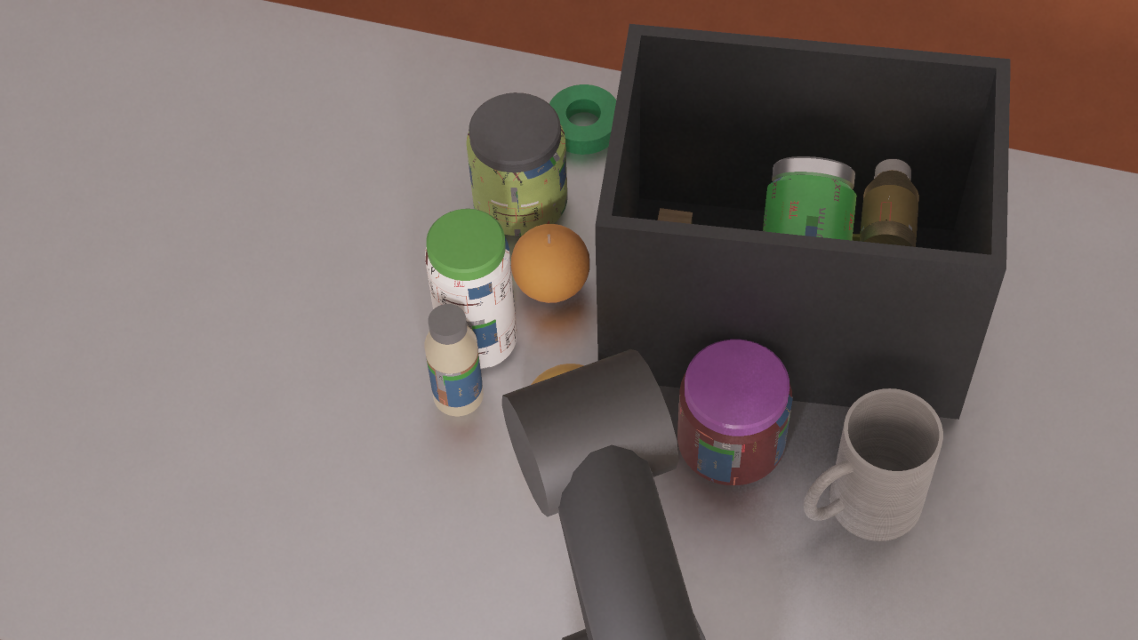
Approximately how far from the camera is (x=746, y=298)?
4.565 ft

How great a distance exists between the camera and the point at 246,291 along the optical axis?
1.583 m

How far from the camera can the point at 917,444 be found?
1422 mm

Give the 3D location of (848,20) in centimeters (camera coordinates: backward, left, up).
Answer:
(-199.3, -30.7, 33.0)

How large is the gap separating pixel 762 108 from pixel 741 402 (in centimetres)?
25.6

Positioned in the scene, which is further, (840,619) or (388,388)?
(388,388)

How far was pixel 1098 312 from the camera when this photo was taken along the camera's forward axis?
1.549m

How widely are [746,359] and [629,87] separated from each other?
0.758ft

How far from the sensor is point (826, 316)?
139.7cm

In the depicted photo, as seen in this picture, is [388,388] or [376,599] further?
[388,388]

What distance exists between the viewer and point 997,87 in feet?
4.600

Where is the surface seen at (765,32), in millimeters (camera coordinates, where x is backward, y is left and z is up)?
(-2046, -221, 324)

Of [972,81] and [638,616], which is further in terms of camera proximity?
[972,81]

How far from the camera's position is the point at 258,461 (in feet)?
4.891

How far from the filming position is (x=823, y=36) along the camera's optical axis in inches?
79.76

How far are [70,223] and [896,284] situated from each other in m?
0.747

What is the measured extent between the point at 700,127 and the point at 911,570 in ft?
1.329

